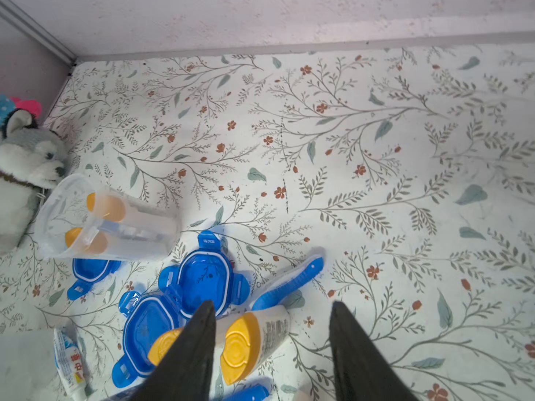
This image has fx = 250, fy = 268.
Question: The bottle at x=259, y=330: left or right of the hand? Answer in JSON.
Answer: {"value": "left"}

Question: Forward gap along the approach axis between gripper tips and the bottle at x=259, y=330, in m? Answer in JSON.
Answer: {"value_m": 0.060}

